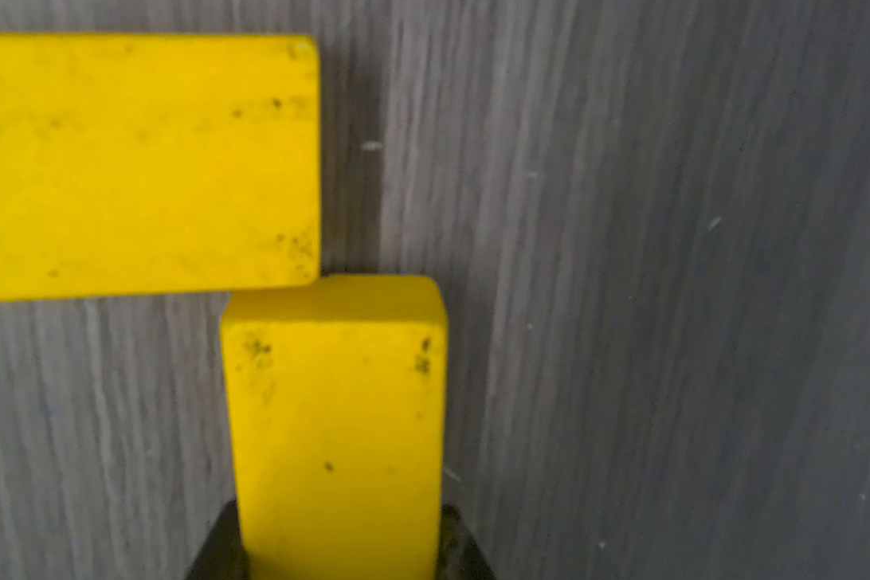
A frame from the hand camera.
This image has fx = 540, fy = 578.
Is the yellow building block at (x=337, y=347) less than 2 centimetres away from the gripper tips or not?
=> No.
